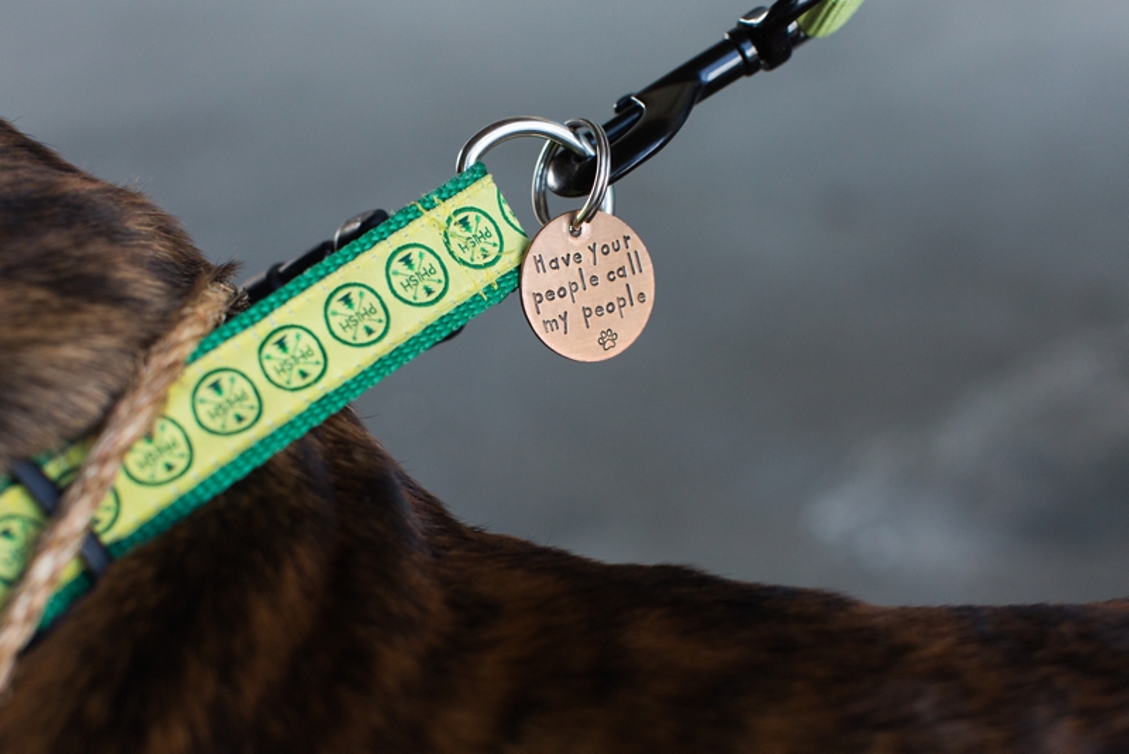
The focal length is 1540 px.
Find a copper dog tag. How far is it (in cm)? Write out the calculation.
Location: (587, 287)
Opposite edges: (584, 223), (589, 360)
Size in the image = sqrt((589 - 584)**2 + (360 - 223)**2) = 137 px
Actual size ~ 2.9 cm
Distance from the camera = focal length * actual size / size in the image = 1540 * 2.9 / 137 = 32.6 cm
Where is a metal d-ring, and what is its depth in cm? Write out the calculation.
Location: (531, 129)
Opposite edges: (474, 134), (613, 189)
Size in the image = sqrt((613 - 474)**2 + (189 - 134)**2) = 149 px
Actual size ~ 3.0 cm
Distance from the camera = focal length * actual size / size in the image = 1540 * 3.0 / 149 = 31.0 cm
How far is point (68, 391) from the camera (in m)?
0.257
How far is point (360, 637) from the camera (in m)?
0.269
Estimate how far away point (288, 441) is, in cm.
28.0
